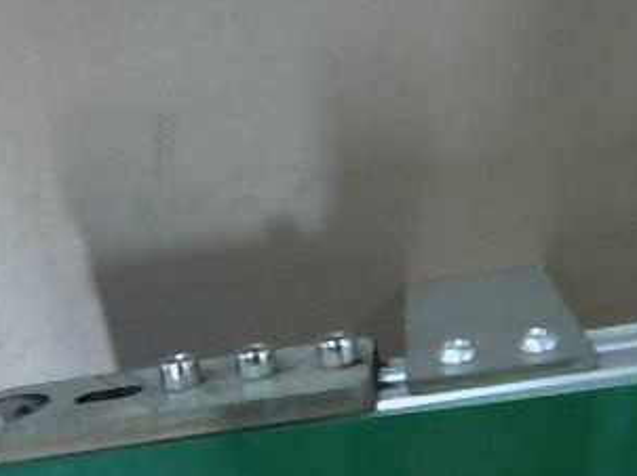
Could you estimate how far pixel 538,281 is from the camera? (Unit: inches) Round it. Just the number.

9

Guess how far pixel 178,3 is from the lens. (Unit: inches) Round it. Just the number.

9

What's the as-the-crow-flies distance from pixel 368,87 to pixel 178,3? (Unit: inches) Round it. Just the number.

2

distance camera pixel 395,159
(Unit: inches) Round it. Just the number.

9

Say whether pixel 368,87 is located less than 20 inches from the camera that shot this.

Yep.

